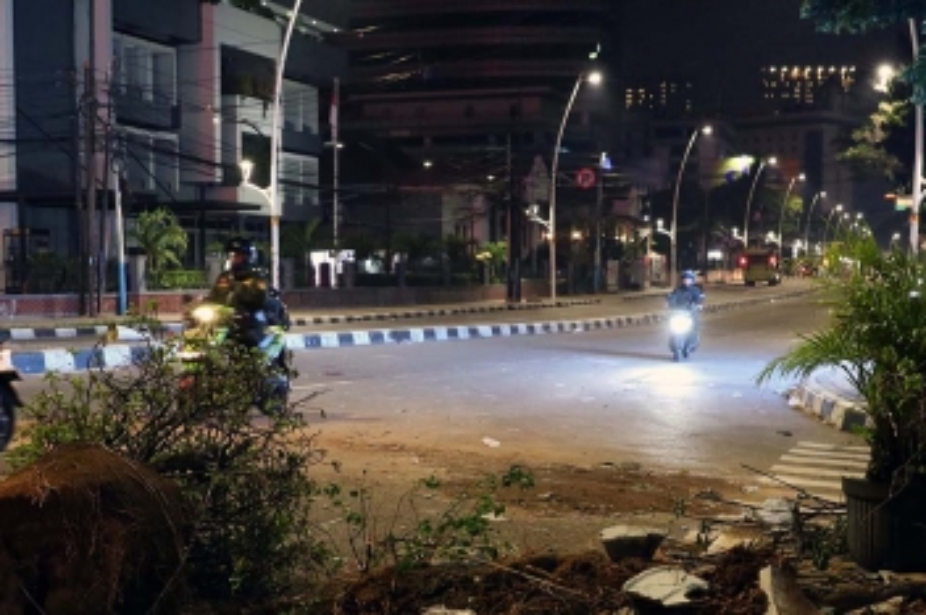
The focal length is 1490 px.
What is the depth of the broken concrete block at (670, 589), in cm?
559.8
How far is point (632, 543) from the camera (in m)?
6.445
